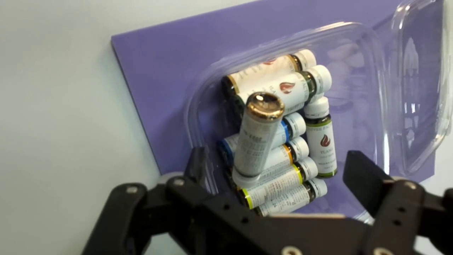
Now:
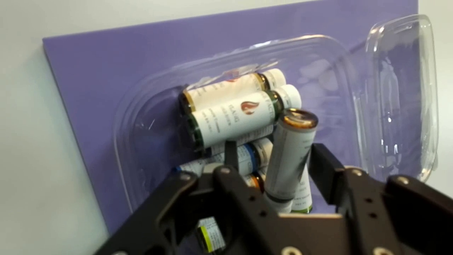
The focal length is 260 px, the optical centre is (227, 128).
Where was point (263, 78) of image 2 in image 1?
[295, 59]
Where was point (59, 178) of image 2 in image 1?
[128, 151]
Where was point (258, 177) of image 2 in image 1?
[290, 147]
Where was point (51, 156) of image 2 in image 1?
[121, 133]
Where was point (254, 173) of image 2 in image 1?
[287, 144]
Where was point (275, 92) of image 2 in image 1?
[308, 72]
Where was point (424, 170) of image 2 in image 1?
[437, 135]
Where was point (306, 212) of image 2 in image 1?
[331, 175]
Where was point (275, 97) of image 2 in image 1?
[308, 77]
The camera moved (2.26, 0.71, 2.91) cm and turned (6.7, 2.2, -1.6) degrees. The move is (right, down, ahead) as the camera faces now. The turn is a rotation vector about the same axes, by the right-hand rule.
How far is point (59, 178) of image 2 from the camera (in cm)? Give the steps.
Match in image 1: (128, 151)
Lens distortion: small
Without the rotation = (128, 151) rotated by (-6.7, -2.2, 1.6) degrees = (114, 180)
Disparity in x = 114 − 59 = 55 px
Pixels from centre = 114 − 227 = -113 px
Depth = (focal length × move right − pixels from centre × move ahead) / disparity = (260 × 2.26 − (-113) × 2.91) / 55 = (587.6 − (-328.83)) / 55 = 916.43 / 55 = 16.7 cm
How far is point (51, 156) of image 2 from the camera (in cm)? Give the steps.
Match in image 1: (121, 133)
Lens distortion: small
Without the rotation = (121, 133) rotated by (-6.7, -2.2, 1.6) degrees = (108, 161)
Disparity in x = 108 − 51 = 57 px
Pixels from centre = 108 − 227 = -119 px
Depth = (focal length × move right − pixels from centre × move ahead) / disparity = (260 × 2.26 − (-119) × 2.91) / 57 = (587.6 − (-346.29)) / 57 = 933.89 / 57 = 16.4 cm
